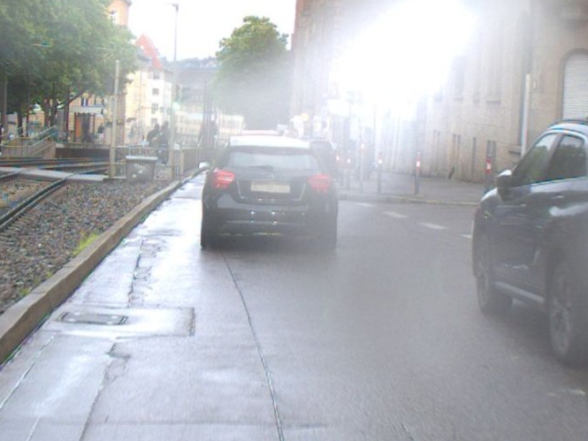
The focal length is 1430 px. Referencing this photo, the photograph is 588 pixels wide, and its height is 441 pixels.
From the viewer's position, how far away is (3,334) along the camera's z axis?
9.33 metres

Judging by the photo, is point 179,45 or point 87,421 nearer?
point 87,421

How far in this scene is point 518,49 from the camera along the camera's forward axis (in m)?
35.9

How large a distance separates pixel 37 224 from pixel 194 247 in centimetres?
548

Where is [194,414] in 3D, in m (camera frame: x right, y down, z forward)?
(-0.54, 0.98, 7.71)

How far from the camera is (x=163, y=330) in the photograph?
10886mm

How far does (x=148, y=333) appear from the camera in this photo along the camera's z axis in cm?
1073

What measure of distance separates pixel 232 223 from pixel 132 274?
3.04 meters

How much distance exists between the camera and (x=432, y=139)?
50.6 m

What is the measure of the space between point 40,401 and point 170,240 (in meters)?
11.3

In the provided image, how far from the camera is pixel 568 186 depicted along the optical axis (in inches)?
379

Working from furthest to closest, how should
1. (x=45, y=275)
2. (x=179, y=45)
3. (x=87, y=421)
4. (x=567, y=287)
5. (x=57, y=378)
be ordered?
(x=179, y=45) → (x=45, y=275) → (x=567, y=287) → (x=57, y=378) → (x=87, y=421)

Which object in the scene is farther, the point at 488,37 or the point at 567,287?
the point at 488,37

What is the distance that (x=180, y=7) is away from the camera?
43689 millimetres

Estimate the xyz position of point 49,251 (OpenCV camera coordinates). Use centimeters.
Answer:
(-286, 34, 1667)

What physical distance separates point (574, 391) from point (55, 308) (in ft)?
14.9

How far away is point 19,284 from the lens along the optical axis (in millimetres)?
13003

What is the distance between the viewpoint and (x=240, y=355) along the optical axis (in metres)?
9.66

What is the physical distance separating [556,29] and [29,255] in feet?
61.6

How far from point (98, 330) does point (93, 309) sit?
3.79 ft

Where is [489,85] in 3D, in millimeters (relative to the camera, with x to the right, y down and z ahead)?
(5444, -3596, 39676)

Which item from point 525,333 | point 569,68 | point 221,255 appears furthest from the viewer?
point 569,68
